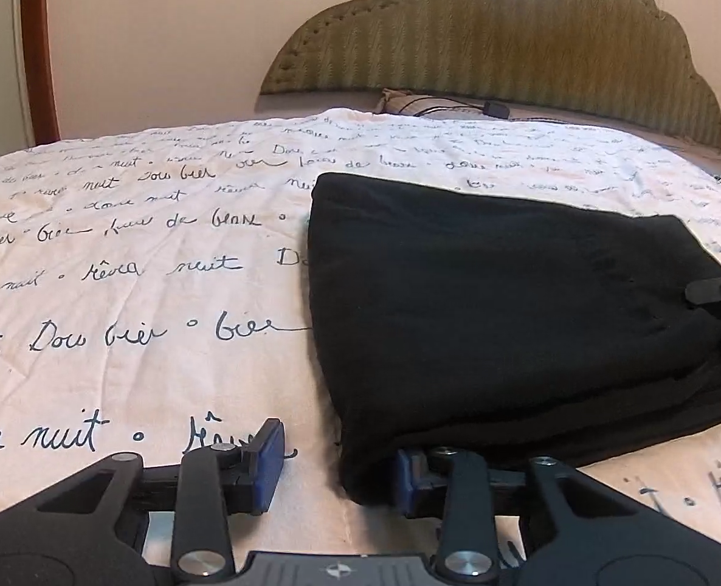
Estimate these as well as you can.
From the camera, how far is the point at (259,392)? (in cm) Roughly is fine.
17 centimeters from the camera.
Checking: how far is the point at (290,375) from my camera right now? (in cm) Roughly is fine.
I'd estimate 18 centimeters.
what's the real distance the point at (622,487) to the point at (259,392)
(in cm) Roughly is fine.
My estimate is 14 centimeters.
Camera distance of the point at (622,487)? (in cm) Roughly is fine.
Around 13 centimeters.
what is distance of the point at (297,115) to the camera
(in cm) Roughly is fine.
About 141 centimeters from the camera.
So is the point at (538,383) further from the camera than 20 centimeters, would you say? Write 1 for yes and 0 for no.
0
